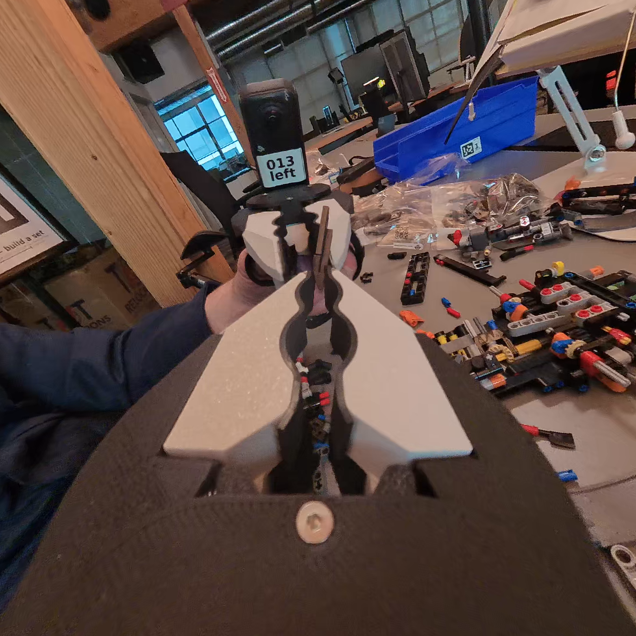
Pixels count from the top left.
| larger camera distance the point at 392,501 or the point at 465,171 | The point at 465,171. |
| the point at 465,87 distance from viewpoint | 2515 mm. |
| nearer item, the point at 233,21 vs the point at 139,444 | The point at 139,444. |
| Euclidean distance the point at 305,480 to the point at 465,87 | 3294 mm. |
